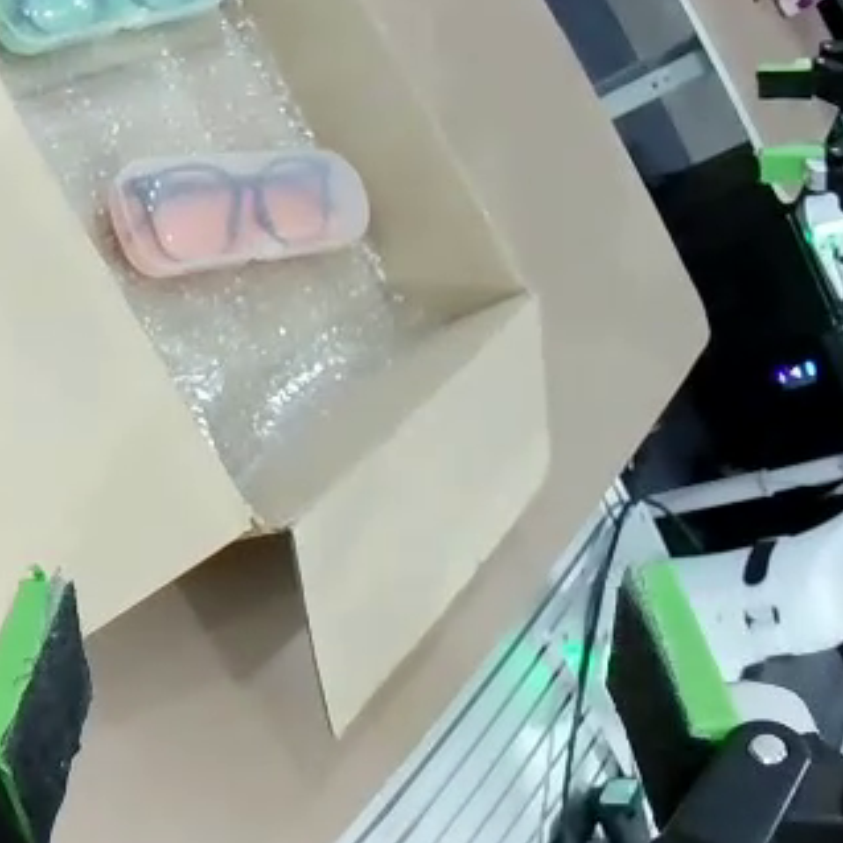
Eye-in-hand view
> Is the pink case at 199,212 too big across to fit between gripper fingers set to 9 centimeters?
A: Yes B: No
B
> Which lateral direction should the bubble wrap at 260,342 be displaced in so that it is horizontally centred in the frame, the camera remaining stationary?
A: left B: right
B
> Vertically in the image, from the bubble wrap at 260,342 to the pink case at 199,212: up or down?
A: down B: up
B
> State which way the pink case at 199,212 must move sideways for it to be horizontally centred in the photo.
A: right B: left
A
